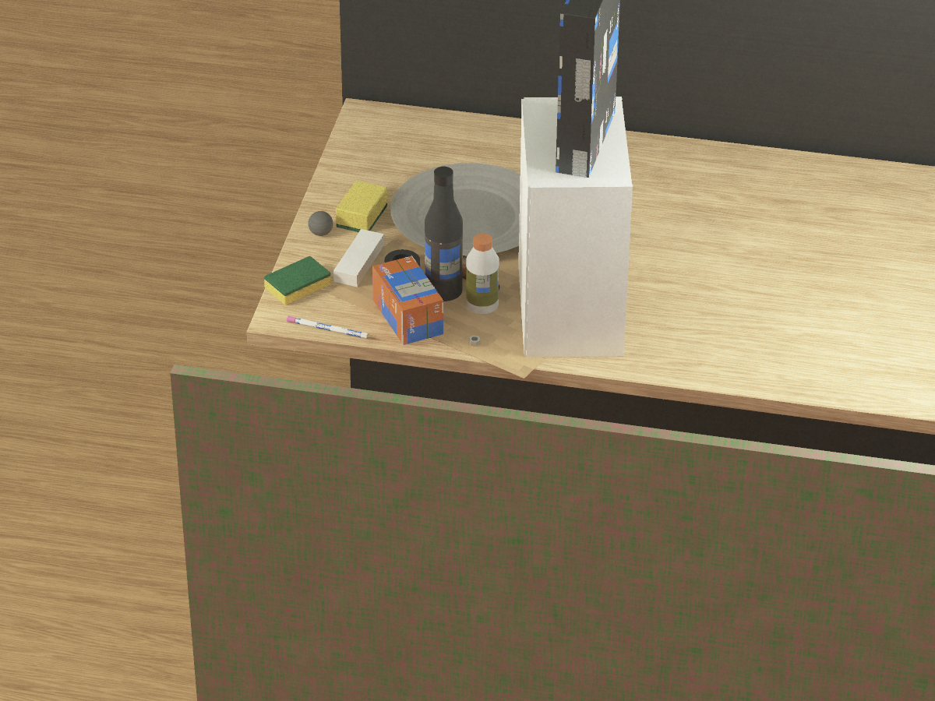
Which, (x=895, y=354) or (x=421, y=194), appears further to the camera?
(x=421, y=194)

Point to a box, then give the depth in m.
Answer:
(407, 300), 4.250 m

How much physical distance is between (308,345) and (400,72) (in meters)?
0.69

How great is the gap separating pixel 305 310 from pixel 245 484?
1.380 feet

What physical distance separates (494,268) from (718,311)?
36.7cm

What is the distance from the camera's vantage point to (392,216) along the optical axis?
4.51 meters

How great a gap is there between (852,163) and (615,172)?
2.398ft

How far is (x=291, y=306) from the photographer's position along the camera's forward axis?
4.35 m

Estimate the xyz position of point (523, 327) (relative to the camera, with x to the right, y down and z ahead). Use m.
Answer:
(0.087, -0.036, 4.278)

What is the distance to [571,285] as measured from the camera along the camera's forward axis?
13.668 ft

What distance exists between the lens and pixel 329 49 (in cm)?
630.3

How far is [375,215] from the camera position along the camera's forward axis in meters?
4.51

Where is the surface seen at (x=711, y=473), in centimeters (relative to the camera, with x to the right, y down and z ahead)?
(34.2, 17.3, 382.9)

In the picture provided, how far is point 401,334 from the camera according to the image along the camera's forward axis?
4.27m

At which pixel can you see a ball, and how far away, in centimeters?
[320, 223], 447.0 centimeters

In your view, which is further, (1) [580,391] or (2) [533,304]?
(1) [580,391]

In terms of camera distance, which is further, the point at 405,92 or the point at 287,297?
the point at 405,92

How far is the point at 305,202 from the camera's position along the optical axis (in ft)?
15.00

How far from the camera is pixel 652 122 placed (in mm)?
4739
